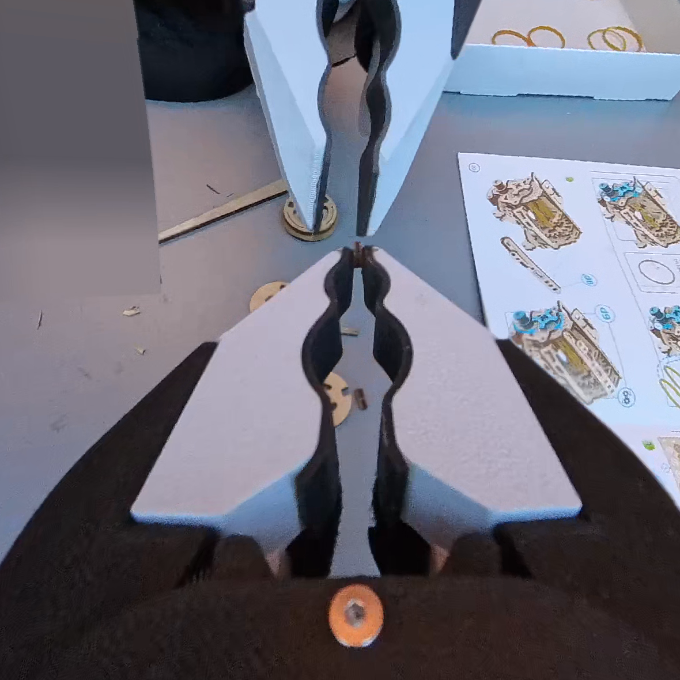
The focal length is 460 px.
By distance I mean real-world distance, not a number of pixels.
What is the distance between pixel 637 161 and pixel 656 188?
0.022 meters

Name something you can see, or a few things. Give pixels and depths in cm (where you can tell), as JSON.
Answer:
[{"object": "small brown wooden peg", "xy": [358, 249]}, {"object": "white tray", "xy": [583, 86], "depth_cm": 27.1}, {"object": "disc", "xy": [337, 397]}, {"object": "wheel", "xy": [310, 235]}]

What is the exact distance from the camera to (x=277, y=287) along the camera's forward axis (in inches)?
8.47

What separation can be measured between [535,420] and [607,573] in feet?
0.081

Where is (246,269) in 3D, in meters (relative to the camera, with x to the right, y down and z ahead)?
(-0.044, -0.035, 0.220)

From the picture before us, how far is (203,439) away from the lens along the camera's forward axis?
0.257 feet

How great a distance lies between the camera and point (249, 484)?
0.071 m

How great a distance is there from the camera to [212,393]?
0.086m

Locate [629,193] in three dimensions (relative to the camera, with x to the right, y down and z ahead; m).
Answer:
(0.168, -0.085, 0.253)

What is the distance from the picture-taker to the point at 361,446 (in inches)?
7.69

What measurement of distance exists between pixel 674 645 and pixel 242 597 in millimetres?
48

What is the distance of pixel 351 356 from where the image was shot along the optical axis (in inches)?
8.22

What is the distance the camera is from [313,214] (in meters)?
0.142

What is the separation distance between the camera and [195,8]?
0.254m

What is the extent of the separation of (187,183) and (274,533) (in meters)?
0.206
